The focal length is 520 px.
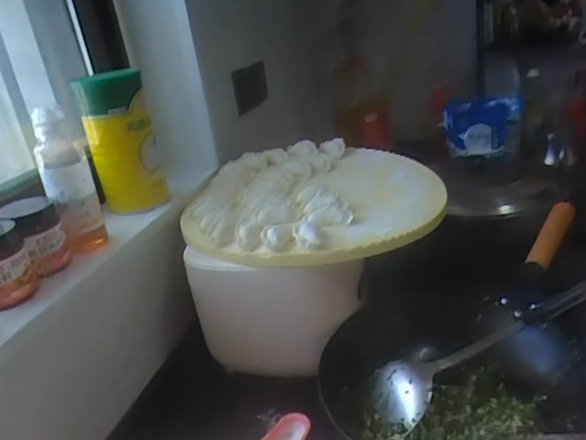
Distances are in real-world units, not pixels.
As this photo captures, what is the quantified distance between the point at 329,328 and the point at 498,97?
3.244ft

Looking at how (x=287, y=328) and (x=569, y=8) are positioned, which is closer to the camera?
(x=287, y=328)

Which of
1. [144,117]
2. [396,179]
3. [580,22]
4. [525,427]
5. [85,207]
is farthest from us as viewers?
[580,22]

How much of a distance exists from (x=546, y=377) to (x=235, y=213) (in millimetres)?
458

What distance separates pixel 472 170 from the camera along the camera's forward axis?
1.081 metres

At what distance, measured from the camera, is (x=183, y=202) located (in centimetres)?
80.5

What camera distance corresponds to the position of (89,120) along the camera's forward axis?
78.4 centimetres

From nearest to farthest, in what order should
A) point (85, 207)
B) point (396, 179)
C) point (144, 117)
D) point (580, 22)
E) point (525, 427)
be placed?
point (525, 427)
point (85, 207)
point (144, 117)
point (396, 179)
point (580, 22)

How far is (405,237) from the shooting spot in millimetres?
650

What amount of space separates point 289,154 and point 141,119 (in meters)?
0.314

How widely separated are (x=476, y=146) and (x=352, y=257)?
952mm

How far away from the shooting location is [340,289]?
66.7 cm

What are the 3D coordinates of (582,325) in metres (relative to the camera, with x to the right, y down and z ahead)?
(0.369, 0.134, 0.666)

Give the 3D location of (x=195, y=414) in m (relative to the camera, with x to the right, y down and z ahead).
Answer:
(-0.149, 0.296, 0.798)

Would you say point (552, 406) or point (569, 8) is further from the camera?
point (569, 8)

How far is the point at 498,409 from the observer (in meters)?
0.625

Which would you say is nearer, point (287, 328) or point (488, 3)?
point (287, 328)

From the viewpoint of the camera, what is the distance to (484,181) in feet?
3.394

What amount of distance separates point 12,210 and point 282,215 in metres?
0.365

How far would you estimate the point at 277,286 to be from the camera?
65.7 centimetres

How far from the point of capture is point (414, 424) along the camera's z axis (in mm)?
582

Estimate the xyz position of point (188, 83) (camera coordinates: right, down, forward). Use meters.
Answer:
(-0.173, -0.226, 0.870)

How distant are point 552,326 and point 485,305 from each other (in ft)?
0.277
